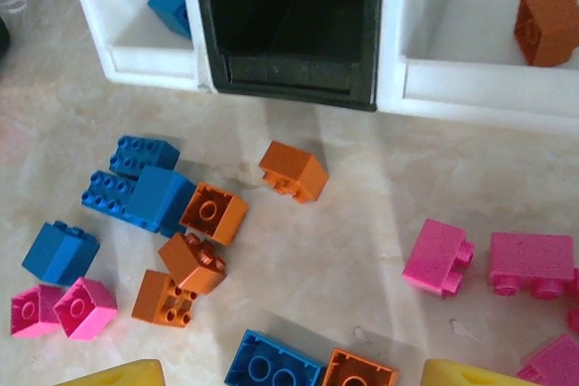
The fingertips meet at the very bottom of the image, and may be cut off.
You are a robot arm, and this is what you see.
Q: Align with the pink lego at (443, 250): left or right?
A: From the hand's current position, the pink lego at (443, 250) is to the right.
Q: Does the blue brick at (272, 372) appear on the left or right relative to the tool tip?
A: For alignment with the blue brick at (272, 372), the direction of travel is left.
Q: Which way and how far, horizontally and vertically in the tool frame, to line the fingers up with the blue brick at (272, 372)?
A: To center the blue brick at (272, 372) on the tool axis, the gripper moves 0.010 m to the left and 0.085 m down.
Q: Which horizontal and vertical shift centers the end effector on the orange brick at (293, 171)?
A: The planar move that aligns the end effector with the orange brick at (293, 171) is 0.002 m to the right and 0.005 m up.
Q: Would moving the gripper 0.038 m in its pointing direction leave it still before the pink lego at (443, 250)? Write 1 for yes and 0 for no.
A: 1
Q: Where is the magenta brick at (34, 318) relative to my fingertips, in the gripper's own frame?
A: The hand-frame displacement from the fingertips to the magenta brick at (34, 318) is 0.194 m to the left, 0.113 m down and 0.167 m forward.
